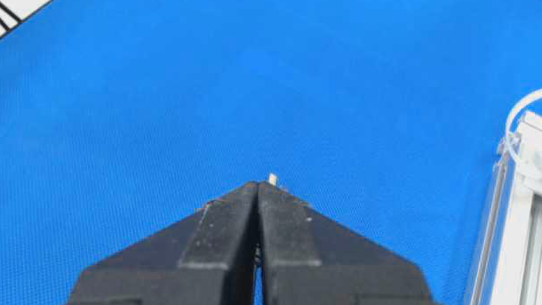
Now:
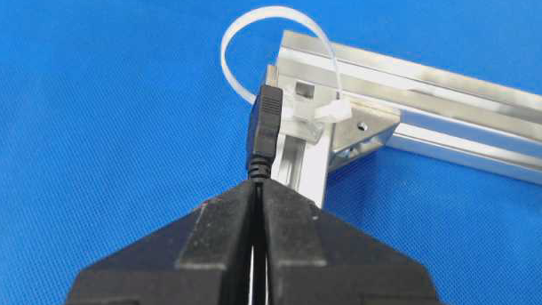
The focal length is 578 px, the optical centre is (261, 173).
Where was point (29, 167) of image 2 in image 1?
[314, 173]
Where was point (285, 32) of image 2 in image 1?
[528, 112]
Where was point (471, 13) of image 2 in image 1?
out of view
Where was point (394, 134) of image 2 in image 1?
out of view
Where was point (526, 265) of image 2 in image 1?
out of view
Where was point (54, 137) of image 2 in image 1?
[332, 155]
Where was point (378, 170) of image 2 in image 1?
out of view
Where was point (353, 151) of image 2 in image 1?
out of view
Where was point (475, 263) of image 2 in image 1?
out of view
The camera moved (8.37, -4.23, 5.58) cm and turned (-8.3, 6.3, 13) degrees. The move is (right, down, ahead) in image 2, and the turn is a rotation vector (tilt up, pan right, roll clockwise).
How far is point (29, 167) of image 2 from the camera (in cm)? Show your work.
In image 1: (314, 173)
Lens distortion: small
Corrected for the turn = (314, 173) rotated by (8.3, -6.3, -13) degrees = (240, 85)
Parallax in x = 240 - 29 = 211 px
Pixels from centre = 240 - 261 = -21 px
Depth = (focal length * move right - pixels from centre * move ahead) / parallax = (578 * 8.37 - (-21) * 5.58) / 211 = (4837.86 - (-117.18)) / 211 = 4955.04 / 211 = 23.5 cm
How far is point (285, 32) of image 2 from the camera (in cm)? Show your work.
In image 1: (528, 112)
Lens distortion: small
Corrected for the turn = (528, 112) rotated by (8.3, -6.3, -13) degrees = (433, -21)
Parallax in x = 433 - 285 = 148 px
Pixels from centre = 433 - 261 = 172 px
Depth = (focal length * move right - pixels from centre * move ahead) / parallax = (578 * 8.37 - 172 * 5.58) / 148 = (4837.86 - 959.76) / 148 = 3878.1 / 148 = 26.2 cm
